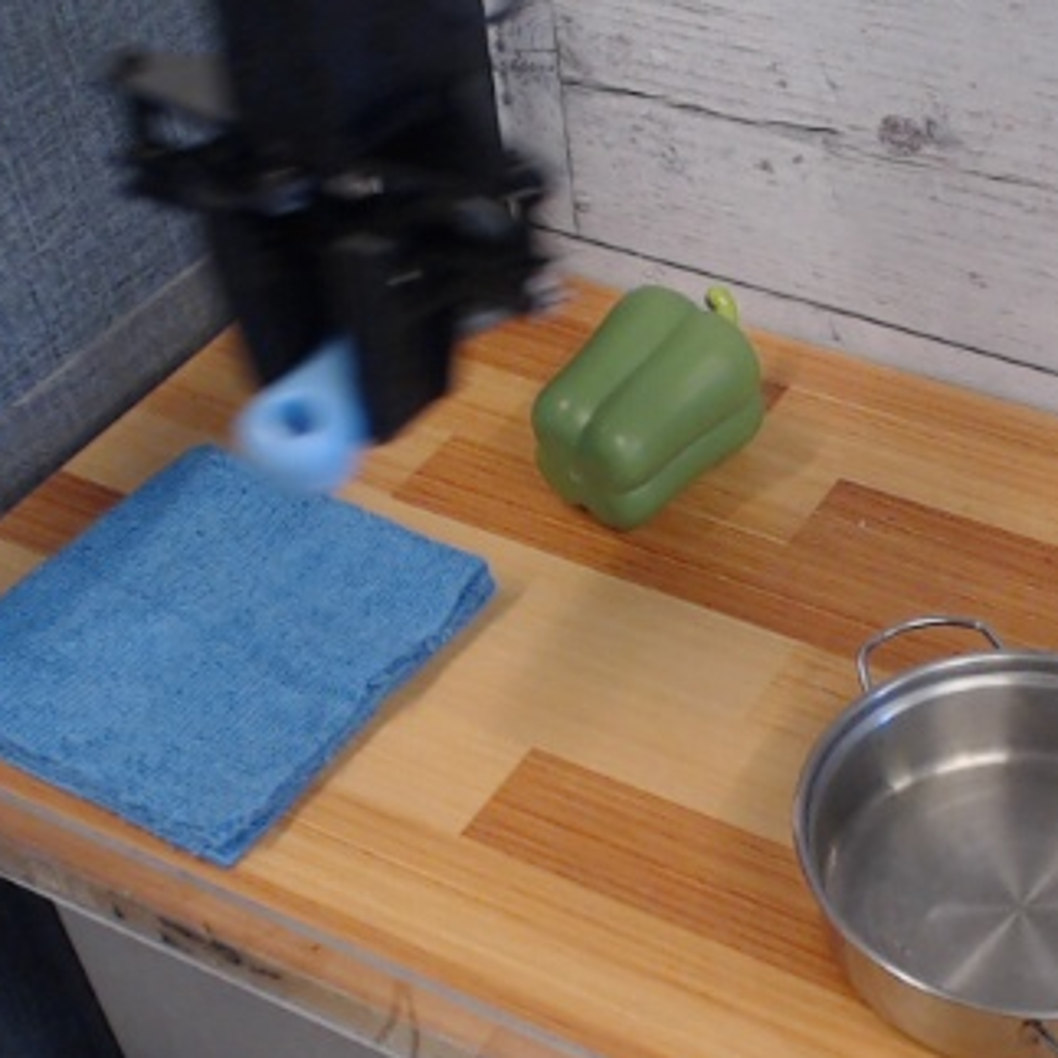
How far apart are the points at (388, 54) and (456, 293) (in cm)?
4.6
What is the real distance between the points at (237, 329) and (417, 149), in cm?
6.2
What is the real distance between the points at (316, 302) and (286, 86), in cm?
6.3
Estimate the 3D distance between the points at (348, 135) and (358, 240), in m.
0.020
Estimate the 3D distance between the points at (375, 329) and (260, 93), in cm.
4.9
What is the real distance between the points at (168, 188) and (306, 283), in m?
0.033
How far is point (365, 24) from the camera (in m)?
0.366
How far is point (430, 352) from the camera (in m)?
0.421
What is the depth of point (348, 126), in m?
0.372
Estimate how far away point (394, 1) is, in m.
0.372
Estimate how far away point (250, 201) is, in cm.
39.9
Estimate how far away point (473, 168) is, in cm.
37.6
